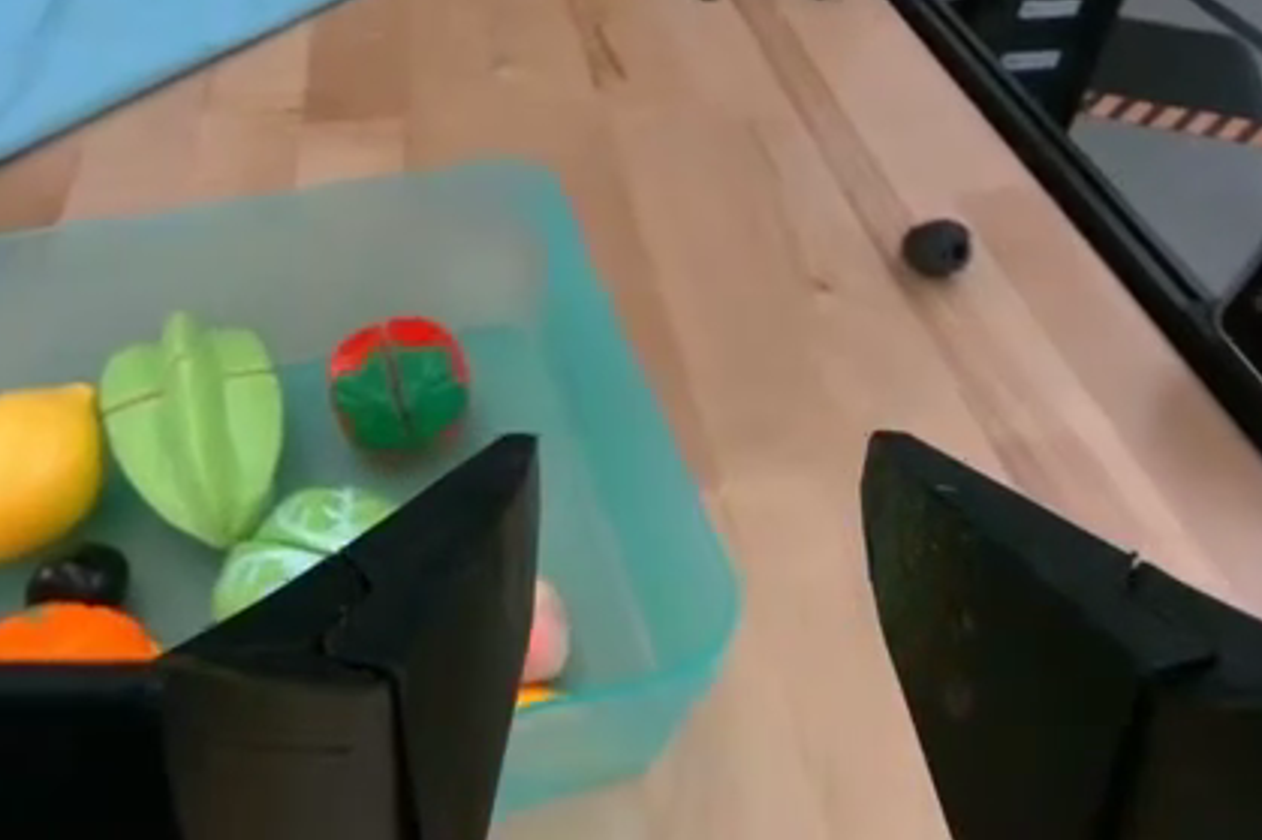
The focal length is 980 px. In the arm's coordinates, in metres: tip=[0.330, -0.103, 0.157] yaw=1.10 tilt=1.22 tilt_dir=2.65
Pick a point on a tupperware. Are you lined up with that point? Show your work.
Tupperware: at (634, 549)
Spot straight below the gripper: below the image
Gap right in the image ~ 0.003 m
Gap up in the image ~ 0.106 m
Image right, in the arm's axes = (cos(yaw), sin(yaw)) = (cos(1.10), sin(1.10)) = (0.454, 0.891)
Image up, in the arm's axes = (-sin(yaw), cos(yaw)) = (-0.891, 0.454)
Move = gap right * image right + gap up * image up = 0.003 * (0.454, 0.891) + 0.106 * (-0.891, 0.454) = (-0.093, 0.051) m
Target = tip + move = (0.330, -0.103) + (-0.093, 0.051) = (0.237, -0.052) m
Length of the move = sqrt((-0.093)**2 + 0.051**2) = 0.106 m
Lined up (within 0.02 m)? 0.106 >= 0.02, so no
